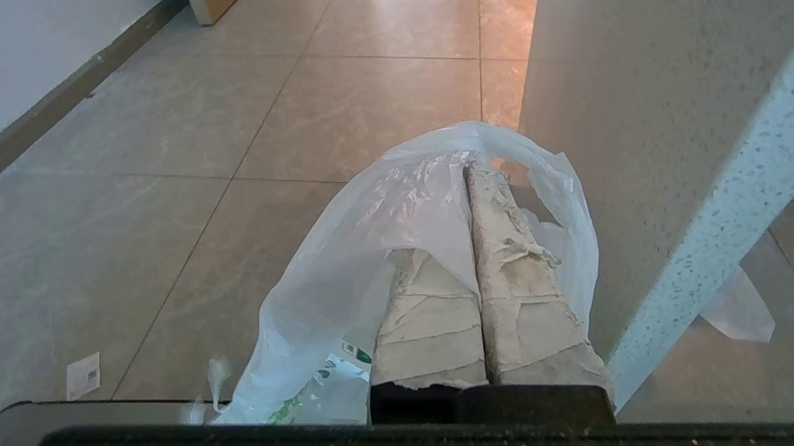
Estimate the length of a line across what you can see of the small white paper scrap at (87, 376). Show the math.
True span ~ 5.8 cm
Edge pixels: (66, 376), (100, 376)
Span in pixels = 100 - 66 = 34 px
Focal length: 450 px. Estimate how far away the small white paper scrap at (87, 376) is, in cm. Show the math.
Depth = focal length * true span / span in pixels = 450 * 5.8 / 34 = 76.8 cm
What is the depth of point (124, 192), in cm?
104.9
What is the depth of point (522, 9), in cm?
172.3
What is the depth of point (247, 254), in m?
0.92
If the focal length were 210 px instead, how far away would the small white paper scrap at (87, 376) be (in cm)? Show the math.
Depth = focal length * true span / span in pixels = 210 * 5.8 / 34 = 35.8 cm
